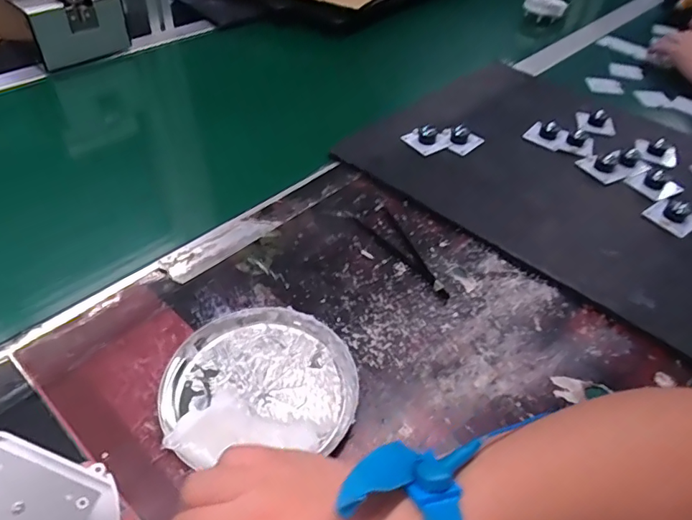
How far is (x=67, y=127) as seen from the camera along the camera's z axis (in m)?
0.72

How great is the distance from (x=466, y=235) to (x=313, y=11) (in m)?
0.53

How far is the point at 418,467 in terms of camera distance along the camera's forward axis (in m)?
0.23

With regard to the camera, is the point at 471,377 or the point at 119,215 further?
the point at 119,215

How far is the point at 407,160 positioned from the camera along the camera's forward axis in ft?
1.73

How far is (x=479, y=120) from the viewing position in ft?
2.05

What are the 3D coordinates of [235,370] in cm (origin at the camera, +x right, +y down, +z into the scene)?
(-7.9, 7.9, 35.7)

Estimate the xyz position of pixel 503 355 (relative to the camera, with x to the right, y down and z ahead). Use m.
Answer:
(0.119, 0.072, 0.379)

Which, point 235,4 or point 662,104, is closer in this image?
point 662,104

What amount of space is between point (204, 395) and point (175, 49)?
0.67 metres

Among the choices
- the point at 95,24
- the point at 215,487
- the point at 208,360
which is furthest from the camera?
the point at 95,24

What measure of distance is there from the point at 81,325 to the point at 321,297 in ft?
0.60

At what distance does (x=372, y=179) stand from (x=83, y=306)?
291mm

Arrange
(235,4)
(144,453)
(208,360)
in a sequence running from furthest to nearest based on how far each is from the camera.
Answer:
(235,4)
(208,360)
(144,453)

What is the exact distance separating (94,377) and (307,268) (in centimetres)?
18.0

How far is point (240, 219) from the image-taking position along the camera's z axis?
18.57 inches

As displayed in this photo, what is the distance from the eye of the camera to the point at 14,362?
35.1cm

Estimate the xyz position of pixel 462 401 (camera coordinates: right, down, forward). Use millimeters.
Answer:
(81, 98, 348)

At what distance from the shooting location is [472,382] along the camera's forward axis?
359mm

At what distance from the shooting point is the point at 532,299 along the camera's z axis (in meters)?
0.42

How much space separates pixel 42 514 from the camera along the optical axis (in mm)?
166

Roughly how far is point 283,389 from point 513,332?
18.3cm
